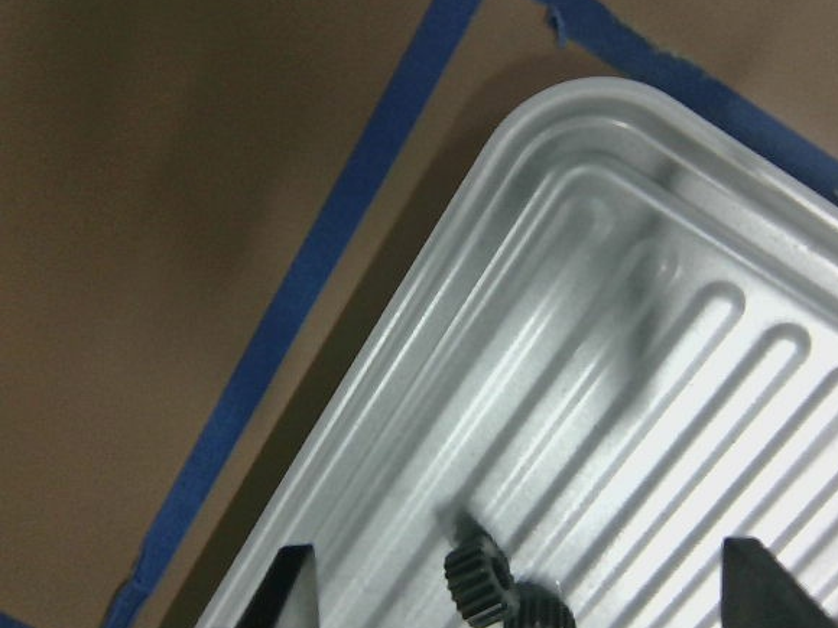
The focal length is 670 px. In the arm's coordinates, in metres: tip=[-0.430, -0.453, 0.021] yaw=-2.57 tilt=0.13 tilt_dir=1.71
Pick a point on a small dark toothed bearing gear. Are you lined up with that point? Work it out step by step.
Small dark toothed bearing gear: at (477, 568)
Spot straight below the gripper: (513, 500)
Offset right in the picture ≈ -0.009 m
Offset up in the picture ≈ -0.013 m
Picture right, in the arm's axes = (cos(yaw), sin(yaw)) = (cos(-2.57), sin(-2.57)) = (-0.841, -0.541)
Picture up, in the arm's axes = (-sin(yaw), cos(yaw)) = (0.541, -0.841)
Move = offset right × picture right + offset up × picture up = -0.009 × (-0.841, -0.541) + (-0.013) × (0.541, -0.841) = (0.001, 0.016) m
Target = tip + move = (-0.430, -0.453) + (0.001, 0.016) = (-0.429, -0.437) m
Distance to move = √(0.001² + 0.016²) = 0.016 m
Lined up (within 0.02 m)? 0.016 < 0.02, so yes
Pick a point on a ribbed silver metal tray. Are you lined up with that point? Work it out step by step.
Ribbed silver metal tray: at (643, 354)
Spot straight below the gripper: (513, 500)
Offset right in the picture ≈ 0.033 m
Offset up in the picture ≈ 0.043 m
Picture right, in the arm's axes = (cos(yaw), sin(yaw)) = (cos(-2.57), sin(-2.57)) = (-0.841, -0.541)
Picture up, in the arm's axes = (-sin(yaw), cos(yaw)) = (0.541, -0.841)
Move = offset right × picture right + offset up × picture up = 0.033 × (-0.841, -0.541) + 0.043 × (0.541, -0.841) = (-0.004, -0.054) m
Target = tip + move = (-0.430, -0.453) + (-0.004, -0.054) = (-0.434, -0.507) m
Distance to move = √((-0.004)² + (-0.054)²) = 0.054 m
Lined up (within 0.02 m)? 0.054 ≥ 0.02, so no
